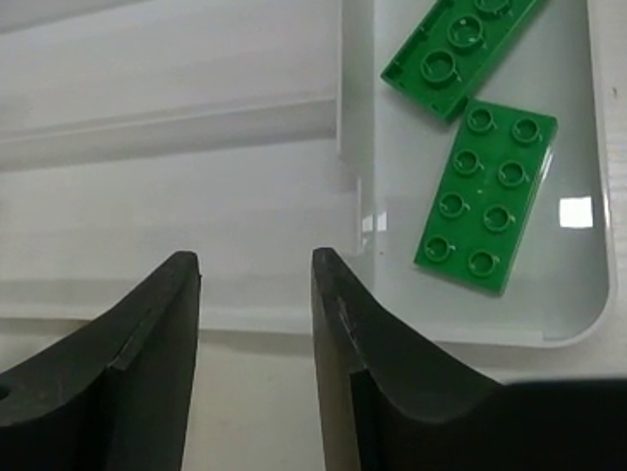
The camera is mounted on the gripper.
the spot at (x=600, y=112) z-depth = 235 millimeters.
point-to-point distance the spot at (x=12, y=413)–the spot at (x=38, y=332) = 277 millimeters.
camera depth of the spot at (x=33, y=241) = 327 millimeters.
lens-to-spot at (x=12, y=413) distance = 64 millimeters.
